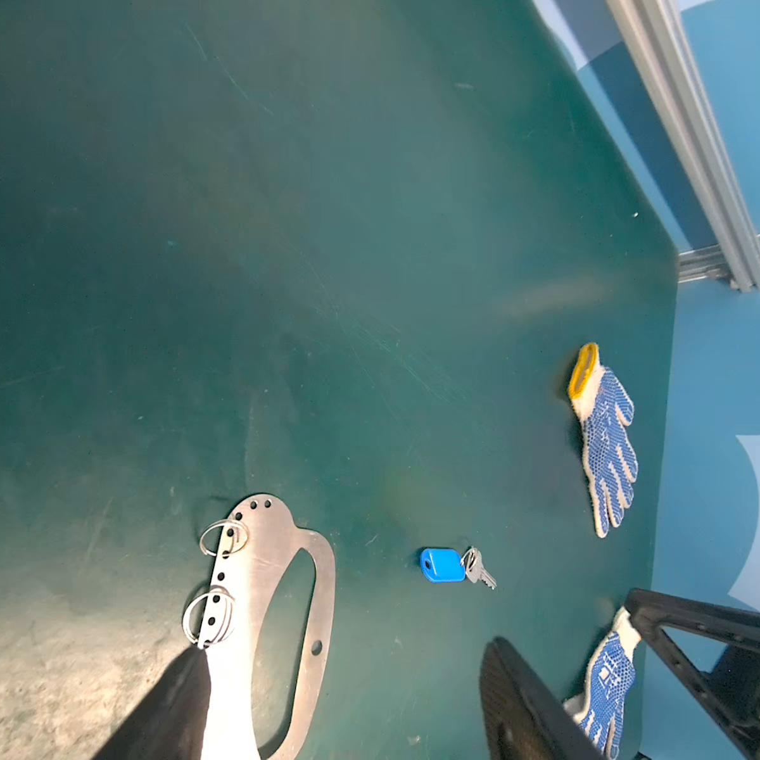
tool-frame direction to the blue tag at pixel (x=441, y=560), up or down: Down.
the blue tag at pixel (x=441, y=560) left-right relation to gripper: Right.
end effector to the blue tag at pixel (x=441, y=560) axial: 7 inches.
